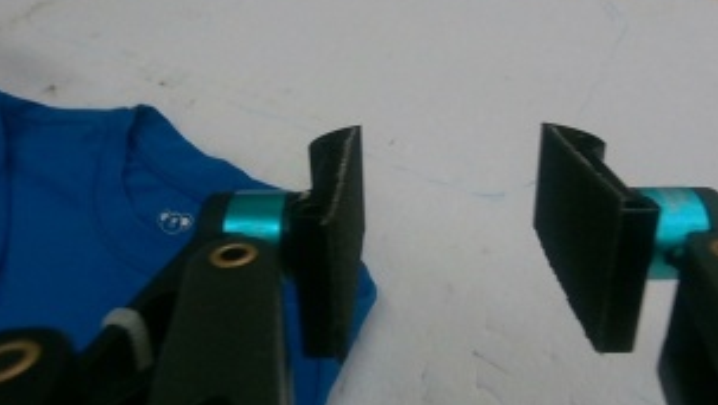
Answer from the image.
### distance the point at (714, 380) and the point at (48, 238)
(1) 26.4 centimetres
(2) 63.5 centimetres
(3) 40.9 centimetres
1

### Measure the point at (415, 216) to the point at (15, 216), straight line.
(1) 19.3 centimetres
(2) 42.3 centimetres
1

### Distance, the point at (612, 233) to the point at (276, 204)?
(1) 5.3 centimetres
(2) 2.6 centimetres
1

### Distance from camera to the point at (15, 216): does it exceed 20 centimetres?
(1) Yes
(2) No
1

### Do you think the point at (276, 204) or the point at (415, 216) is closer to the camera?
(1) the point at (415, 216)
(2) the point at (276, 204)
2

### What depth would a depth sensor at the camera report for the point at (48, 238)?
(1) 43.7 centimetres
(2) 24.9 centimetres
2

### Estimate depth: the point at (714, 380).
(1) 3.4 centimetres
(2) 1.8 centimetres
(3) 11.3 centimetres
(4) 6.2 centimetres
4

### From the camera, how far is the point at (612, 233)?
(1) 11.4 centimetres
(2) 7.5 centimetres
2

